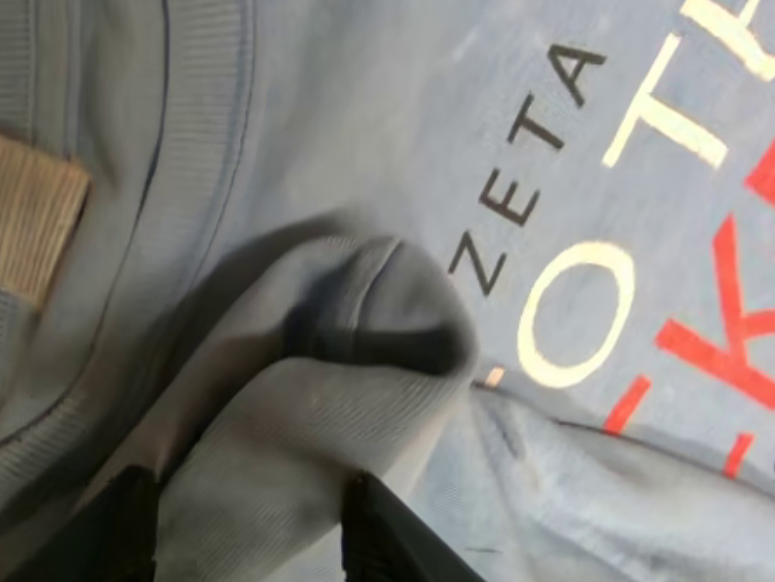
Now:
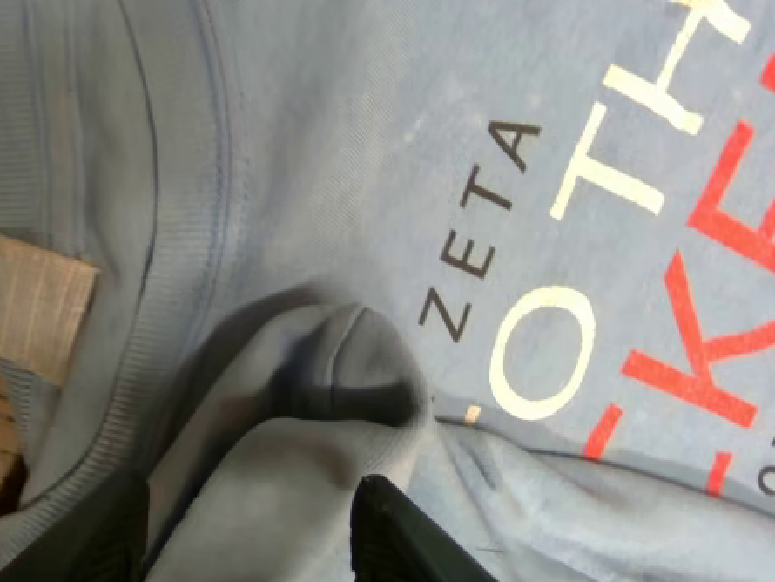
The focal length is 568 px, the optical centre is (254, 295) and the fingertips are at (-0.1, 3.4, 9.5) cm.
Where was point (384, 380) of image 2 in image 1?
[422, 323]
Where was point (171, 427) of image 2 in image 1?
[167, 367]
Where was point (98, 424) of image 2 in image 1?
[82, 357]
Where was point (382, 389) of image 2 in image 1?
[418, 333]
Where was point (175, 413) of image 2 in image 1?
[172, 351]
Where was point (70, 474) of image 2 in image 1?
[47, 414]
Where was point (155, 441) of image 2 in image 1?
[148, 381]
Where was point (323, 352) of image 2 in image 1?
[350, 290]
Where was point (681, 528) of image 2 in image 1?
[696, 511]
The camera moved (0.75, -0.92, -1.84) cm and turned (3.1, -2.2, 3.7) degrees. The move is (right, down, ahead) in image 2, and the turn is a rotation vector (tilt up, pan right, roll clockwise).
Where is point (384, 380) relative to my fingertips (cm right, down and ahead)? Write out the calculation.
Same point in image 1: (422, 323)
Lens distortion: small
Without the rotation = (422, 323) rotated by (-3.1, 2.2, -3.7) degrees = (449, 343)
Parallax in x = 449 − 384 = 65 px
Pixels from centre = 449 − 254 = 195 px
Depth = (focal length × move right − pixels from centre × move ahead) ÷ parallax = (568 × 0.75 − 195 × (-1.84)) ÷ 65 = (426 − (-358.8)) ÷ 65 = 784.8 ÷ 65 = 12.1 cm
Right of the camera = (x − centre x) × depth ÷ focal length = (384 − 254) × 12.1 ÷ 568 = 2.8 cm
Down from the camera = (y − centre y) × depth ÷ focal length = (380 − 295) × 12.1 ÷ 568 = 1.8 cm
From the fingertips = (right, down, depth) − fingertips = (2.8, 1.8, 12.1) − (-0.1, 3.4, 9.5) = (2.9, -1.6, 2.6) cm
Between the fingers? no
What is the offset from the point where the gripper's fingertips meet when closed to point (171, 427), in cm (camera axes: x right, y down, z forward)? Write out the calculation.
Same point in image 1: (167, 367)
Lens distortion: small
Without the rotation = (167, 367) rotated by (-3.1, 2.2, -3.7) degrees = (194, 403)
Parallax in y = 403 − 427 = -24 px
Pixels from centre = 403 − 295 = 108 px
Depth = (focal length × move down − pixels from centre × move ahead) ÷ parallax = (568 × (-0.92) − 108 × (-1.84)) ÷ (-24) = (-522.56 − (-198.72)) ÷ (-24) = -323.84 ÷ (-24) = 13.5 cm
Right of the camera = (x − centre x) × depth ÷ focal length = (171 − 254) × 13.5 ÷ 568 = -2.0 cm
Down from the camera = (y − centre y) × depth ÷ focal length = (427 − 295) × 13.5 ÷ 568 = 3.1 cm
From the fingertips = (right, down, depth) − fingertips = (-2.0, 3.1, 13.5) − (-0.1, 3.4, 9.5) = (-1.9, -0.3, 4.0) cm
Between the fingers? no
